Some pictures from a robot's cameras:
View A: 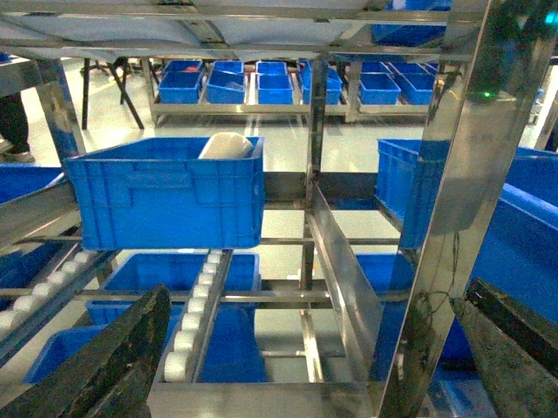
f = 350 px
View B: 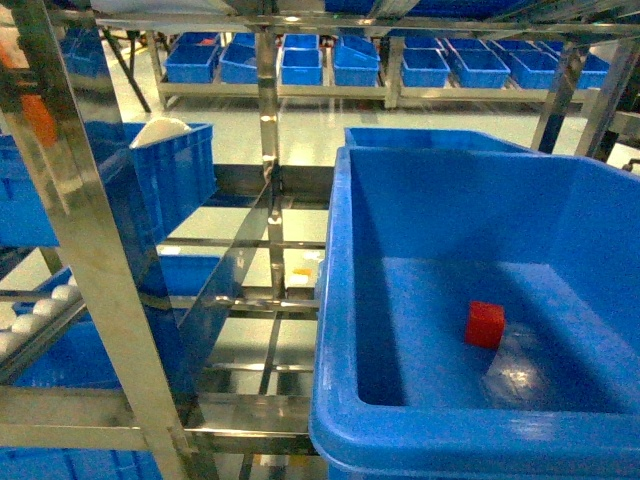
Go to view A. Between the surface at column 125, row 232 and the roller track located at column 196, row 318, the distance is 25.2 cm.
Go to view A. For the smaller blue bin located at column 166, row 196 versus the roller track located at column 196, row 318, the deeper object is the smaller blue bin.
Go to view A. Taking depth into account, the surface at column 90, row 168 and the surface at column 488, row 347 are 61.4 cm apart.
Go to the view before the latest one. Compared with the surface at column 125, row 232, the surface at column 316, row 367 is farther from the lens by 39.8 cm.
